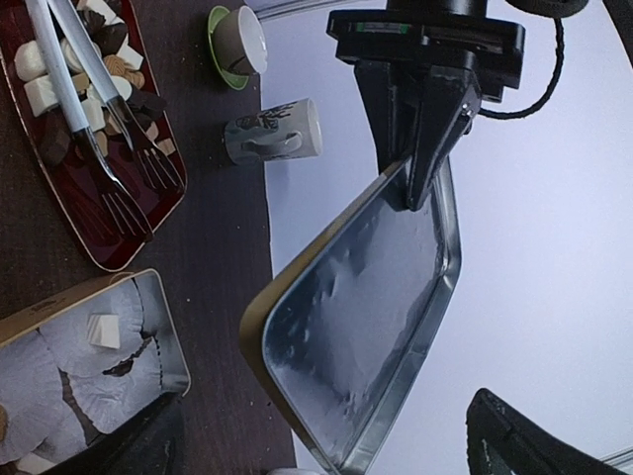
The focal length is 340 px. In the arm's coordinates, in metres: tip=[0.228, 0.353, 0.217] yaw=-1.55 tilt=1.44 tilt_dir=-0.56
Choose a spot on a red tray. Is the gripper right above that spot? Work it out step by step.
Red tray: at (69, 180)
Going straight down, the gripper lands at: (286, 415)
Gap right in the image ≈ -0.005 m
Gap up in the image ≈ 0.146 m
Image right, in the arm's axes = (cos(yaw), sin(yaw)) = (cos(-1.55), sin(-1.55)) = (0.021, -1.000)
Image up, in the arm's axes = (-sin(yaw), cos(yaw)) = (1.000, 0.021)
Move = gap right × image right + gap up × image up = -0.005 × (0.021, -1.000) + 0.146 × (1.000, 0.021) = (0.146, 0.008) m
Target = tip + move = (0.228, 0.353) + (0.146, 0.008) = (0.374, 0.361) m
Length of the move = √(0.146² + 0.008²) = 0.146 m
Lined up (within 0.02 m)? 0.146 ≥ 0.02, so no
